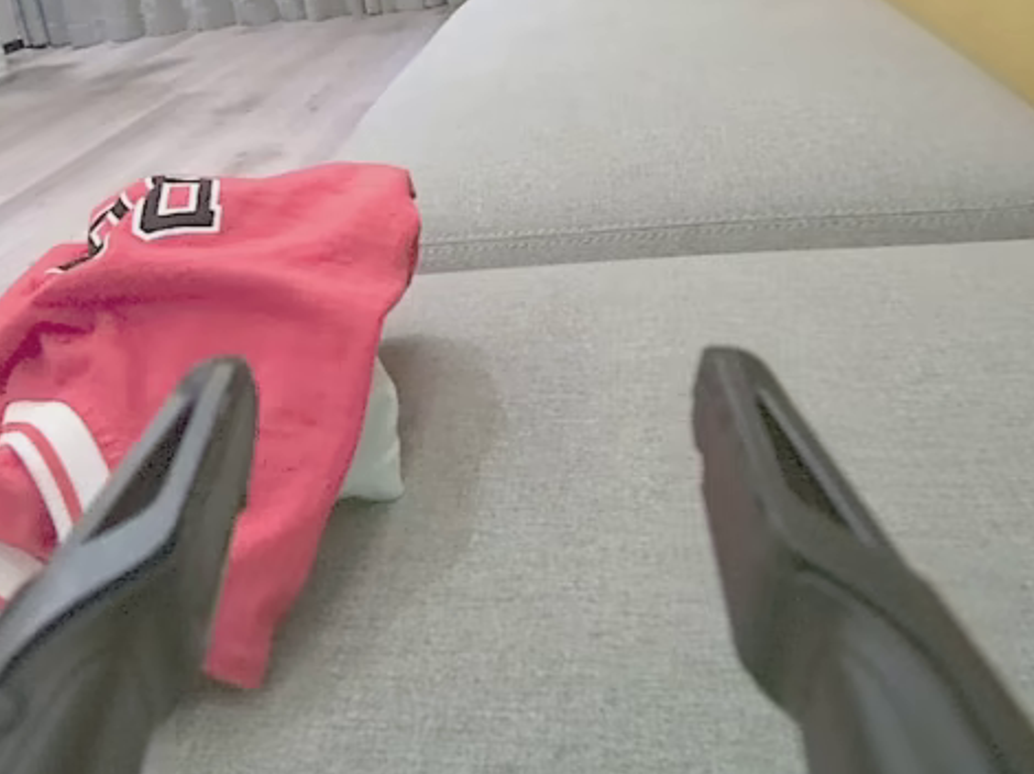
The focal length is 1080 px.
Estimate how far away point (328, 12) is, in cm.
391.6
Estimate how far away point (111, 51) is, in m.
3.81
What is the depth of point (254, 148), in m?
2.33
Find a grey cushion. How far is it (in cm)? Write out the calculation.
Pixel: (658, 106)
Endpoints: (362, 124), (1006, 88)
Size in pixels = sqrt((1006 - 362)^2 + (124 - 88)^2) = 645 px
Real size: about 49.8 cm
Depth = focal length * real size / size in pixels = 1080 * 49.8 / 645 = 83.4 cm
